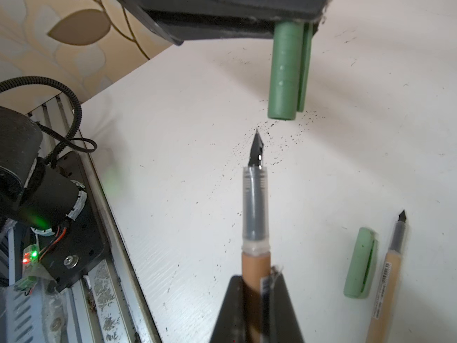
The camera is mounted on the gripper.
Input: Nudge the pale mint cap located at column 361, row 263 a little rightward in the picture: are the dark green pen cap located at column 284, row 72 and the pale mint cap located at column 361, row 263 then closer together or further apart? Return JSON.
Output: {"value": "further apart"}
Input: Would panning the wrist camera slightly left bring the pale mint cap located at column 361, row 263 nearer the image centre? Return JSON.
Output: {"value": "no"}
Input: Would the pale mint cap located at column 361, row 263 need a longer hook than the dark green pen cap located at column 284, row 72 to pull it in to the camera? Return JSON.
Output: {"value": "yes"}
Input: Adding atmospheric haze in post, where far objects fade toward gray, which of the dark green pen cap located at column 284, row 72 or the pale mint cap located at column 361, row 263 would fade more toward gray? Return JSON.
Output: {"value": "the pale mint cap"}
